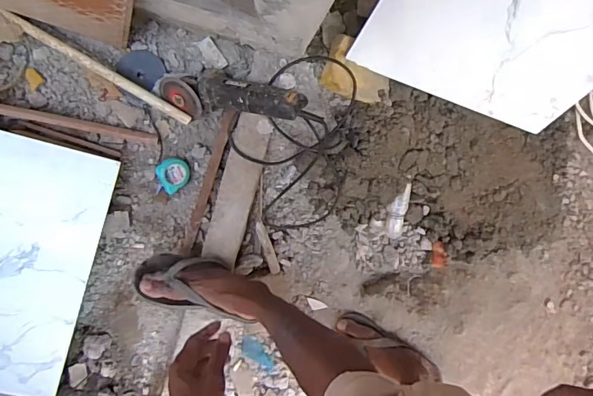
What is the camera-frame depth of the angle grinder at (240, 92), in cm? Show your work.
Opposite edges: (158, 93), (304, 95)
Actual size parallel to the image plane ~ 28.0 cm
Size in pixels = sqrt((304 - 158)**2 + (95 - 93)**2) = 146 px
Focal length ~ 450 px
Distance = focal length * actual size / size in pixels = 450 * 28.0 / 146 = 86.3 cm
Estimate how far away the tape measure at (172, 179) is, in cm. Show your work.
Opposite edges: (170, 157), (170, 196)
Actual size parallel to the image plane ~ 8.3 cm
Size in pixels = 196 - 157 = 39 px
Distance = focal length * actual size / size in pixels = 450 * 8.3 / 39 = 95.8 cm
